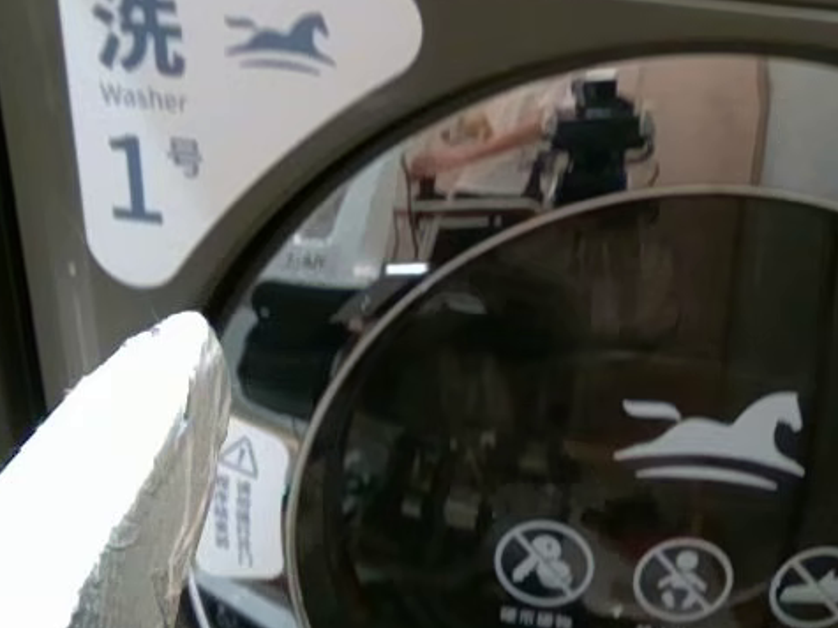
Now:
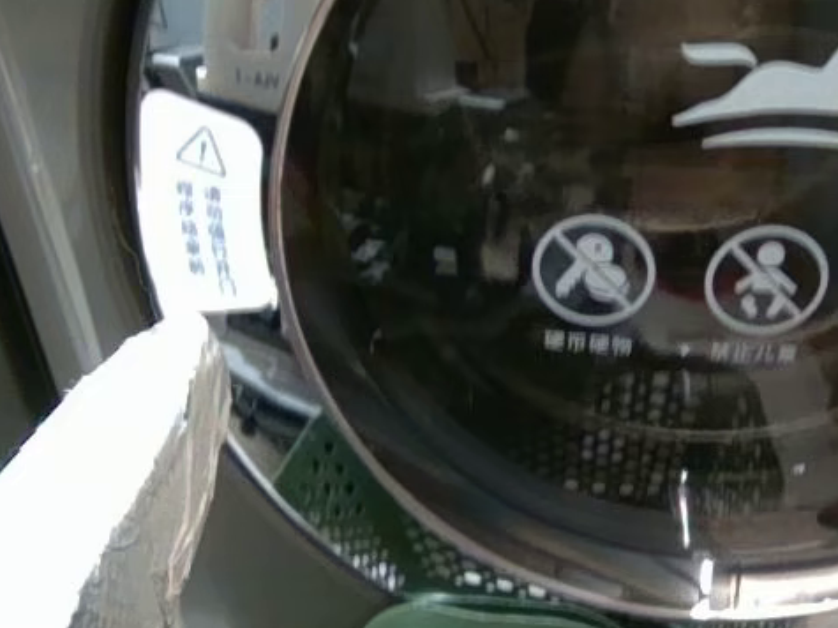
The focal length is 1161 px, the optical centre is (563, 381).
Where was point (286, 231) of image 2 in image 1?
[299, 509]
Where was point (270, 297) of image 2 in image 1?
[278, 568]
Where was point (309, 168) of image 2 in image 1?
[325, 461]
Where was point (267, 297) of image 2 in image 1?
[276, 568]
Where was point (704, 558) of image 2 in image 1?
out of view
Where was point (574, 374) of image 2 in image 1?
out of view
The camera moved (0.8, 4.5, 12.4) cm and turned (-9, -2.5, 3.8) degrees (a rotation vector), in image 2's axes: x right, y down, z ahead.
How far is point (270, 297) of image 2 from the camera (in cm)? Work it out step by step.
Same point in image 1: (278, 568)
Lens distortion: small
With the camera's turn undone = (278, 568) rotated by (9, 2.5, -3.8) degrees = (341, 400)
Disparity in y = 400 − 297 = 103 px
Pixels from centre = 400 − 381 = 19 px
Depth = (focal length × move down − pixels from centre × move ahead) / disparity = (1161 × 4.5 − 19 × 12.4) / 103 = (5224.5 − 235.6) / 103 = 4988.9 / 103 = 48.4 cm
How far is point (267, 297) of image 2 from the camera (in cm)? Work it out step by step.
Same point in image 1: (276, 568)
Lens distortion: small
With the camera's turn undone = (276, 568) rotated by (9, 2.5, -3.8) degrees = (340, 400)
Disparity in y = 400 − 297 = 103 px
Pixels from centre = 400 − 381 = 19 px
Depth = (focal length × move down − pixels from centre × move ahead) / disparity = (1161 × 4.5 − 19 × 12.4) / 103 = (5224.5 − 235.6) / 103 = 4988.9 / 103 = 48.4 cm
